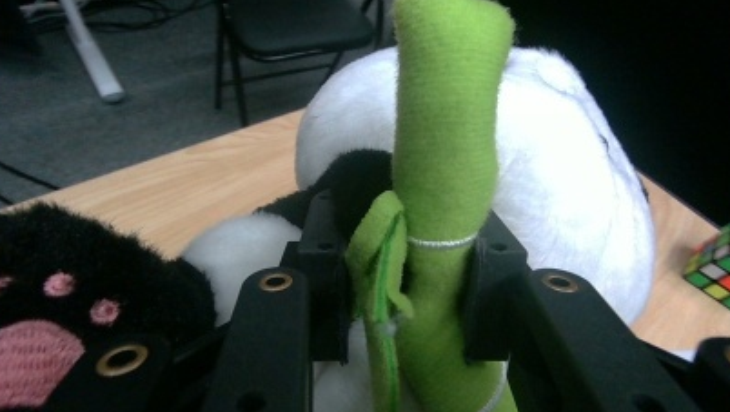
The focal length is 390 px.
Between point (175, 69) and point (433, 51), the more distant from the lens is point (175, 69).
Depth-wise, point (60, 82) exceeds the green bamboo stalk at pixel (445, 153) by one hundred twenty-seven centimetres.
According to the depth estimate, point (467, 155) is seven centimetres from the camera.
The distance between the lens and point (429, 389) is eight centimetres.
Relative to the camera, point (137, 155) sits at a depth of one hundred nineteen centimetres.
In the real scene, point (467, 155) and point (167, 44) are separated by one hundred eighty-one centimetres, point to point.
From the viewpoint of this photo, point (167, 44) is one hundred fifty-six centimetres away.
